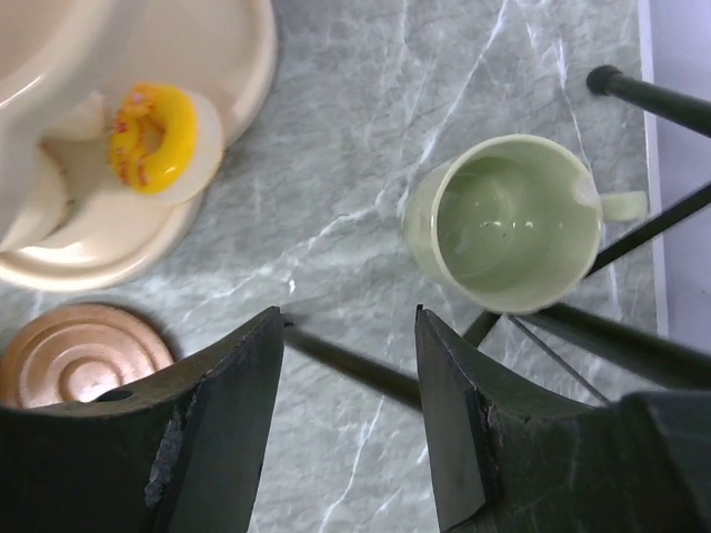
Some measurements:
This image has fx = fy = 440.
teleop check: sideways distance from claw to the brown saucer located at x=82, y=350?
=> Roughly 0.175 m left for the brown saucer.
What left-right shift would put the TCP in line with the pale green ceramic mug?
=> Looks like 0.101 m right.
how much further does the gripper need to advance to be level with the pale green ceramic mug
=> It's 0.135 m.
